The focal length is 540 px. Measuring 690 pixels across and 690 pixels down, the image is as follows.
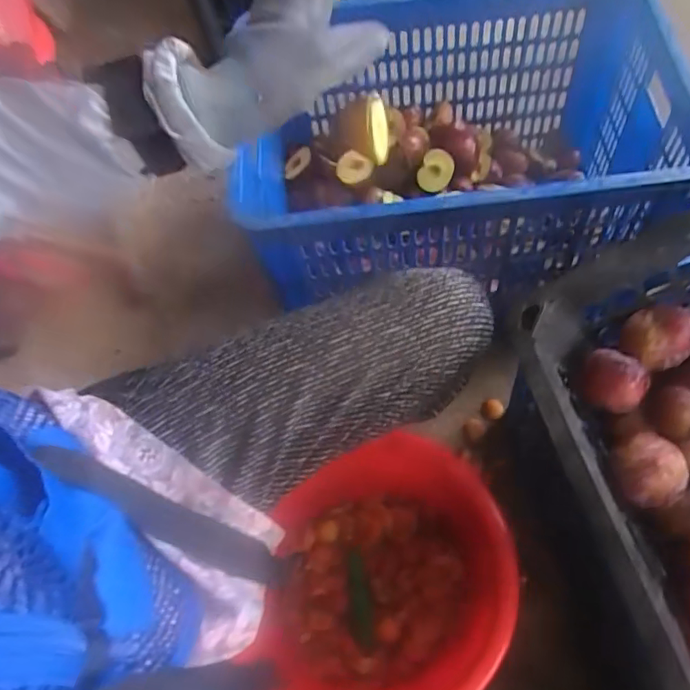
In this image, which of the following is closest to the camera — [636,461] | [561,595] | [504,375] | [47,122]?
[47,122]

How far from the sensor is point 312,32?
336mm

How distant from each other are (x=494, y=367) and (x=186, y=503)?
0.51m

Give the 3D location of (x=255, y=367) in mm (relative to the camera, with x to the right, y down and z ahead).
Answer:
(-65, 20, 425)

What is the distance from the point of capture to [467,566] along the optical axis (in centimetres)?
57.8

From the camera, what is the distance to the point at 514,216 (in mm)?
590

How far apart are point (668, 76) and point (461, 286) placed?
0.52 m

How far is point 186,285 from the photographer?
1.00 m

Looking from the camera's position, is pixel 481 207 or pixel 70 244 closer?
pixel 481 207

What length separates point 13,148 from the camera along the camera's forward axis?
1.109 feet

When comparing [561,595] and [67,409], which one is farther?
[561,595]

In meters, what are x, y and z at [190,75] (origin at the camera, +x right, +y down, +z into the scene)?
(-0.084, -0.150, 0.337)

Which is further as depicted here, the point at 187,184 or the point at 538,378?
the point at 187,184

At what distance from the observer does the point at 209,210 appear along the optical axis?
1075 millimetres

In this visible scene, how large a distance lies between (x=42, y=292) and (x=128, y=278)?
0.425 feet

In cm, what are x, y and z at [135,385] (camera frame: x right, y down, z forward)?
(-16.0, 3.5, 44.5)

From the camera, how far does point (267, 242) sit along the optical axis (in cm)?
64.8

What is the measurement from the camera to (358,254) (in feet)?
2.17

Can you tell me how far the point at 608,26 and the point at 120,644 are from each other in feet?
2.96

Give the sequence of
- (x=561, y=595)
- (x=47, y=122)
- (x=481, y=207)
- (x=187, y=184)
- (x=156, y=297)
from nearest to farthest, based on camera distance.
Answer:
(x=47, y=122) < (x=481, y=207) < (x=561, y=595) < (x=156, y=297) < (x=187, y=184)

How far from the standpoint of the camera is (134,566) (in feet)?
1.21

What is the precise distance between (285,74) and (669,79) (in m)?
0.62

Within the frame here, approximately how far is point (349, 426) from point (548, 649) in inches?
18.54
